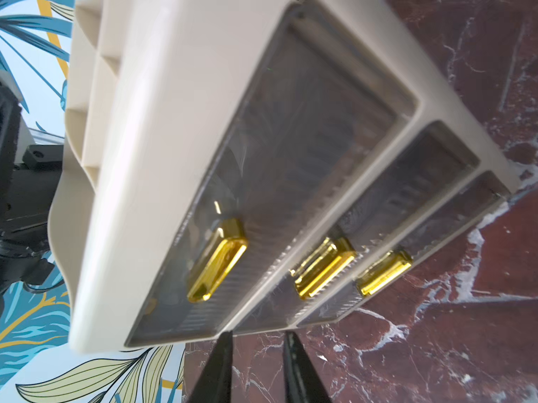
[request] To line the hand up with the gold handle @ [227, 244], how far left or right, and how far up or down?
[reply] left: 1.2 centimetres, up: 3.1 centimetres
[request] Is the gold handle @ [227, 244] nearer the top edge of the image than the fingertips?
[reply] yep
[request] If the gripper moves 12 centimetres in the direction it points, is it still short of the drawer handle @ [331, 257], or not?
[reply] nope
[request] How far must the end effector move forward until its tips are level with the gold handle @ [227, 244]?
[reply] 2.0 centimetres
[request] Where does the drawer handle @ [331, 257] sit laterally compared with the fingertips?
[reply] right: 4.4 centimetres
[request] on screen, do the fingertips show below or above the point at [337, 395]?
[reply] above
